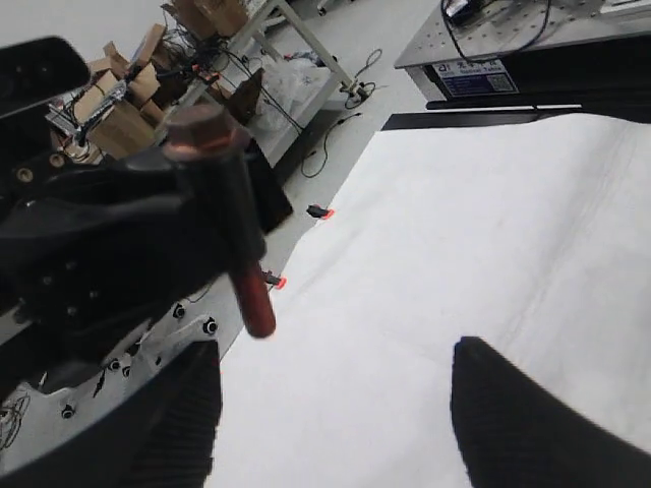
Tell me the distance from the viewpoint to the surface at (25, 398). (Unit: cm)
291cm
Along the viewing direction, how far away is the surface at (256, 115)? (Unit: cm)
245cm
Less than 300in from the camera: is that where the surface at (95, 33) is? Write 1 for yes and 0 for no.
1
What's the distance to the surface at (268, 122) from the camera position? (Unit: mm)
2364mm
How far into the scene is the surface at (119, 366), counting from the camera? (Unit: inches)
89in
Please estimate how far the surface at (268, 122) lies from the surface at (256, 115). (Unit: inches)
5in
